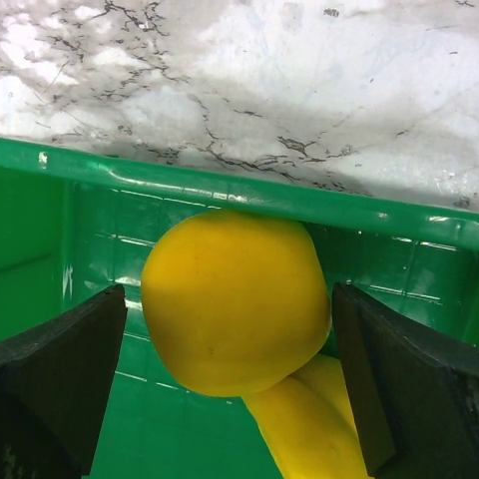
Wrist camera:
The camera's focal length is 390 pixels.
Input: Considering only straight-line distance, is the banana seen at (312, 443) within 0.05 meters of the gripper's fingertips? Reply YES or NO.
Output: NO
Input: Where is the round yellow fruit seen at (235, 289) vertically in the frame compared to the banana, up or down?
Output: up
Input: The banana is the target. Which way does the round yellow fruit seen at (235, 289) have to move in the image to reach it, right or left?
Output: right
